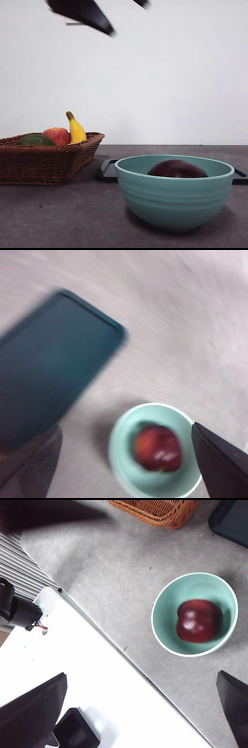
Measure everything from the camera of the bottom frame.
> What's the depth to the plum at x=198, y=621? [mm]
The camera is 308 millimeters from the plum at x=198, y=621.
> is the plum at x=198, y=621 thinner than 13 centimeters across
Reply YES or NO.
YES.
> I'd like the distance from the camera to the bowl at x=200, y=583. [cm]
That's 34.4 centimeters.
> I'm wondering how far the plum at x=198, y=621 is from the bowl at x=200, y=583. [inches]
Estimated: 2.6 inches.
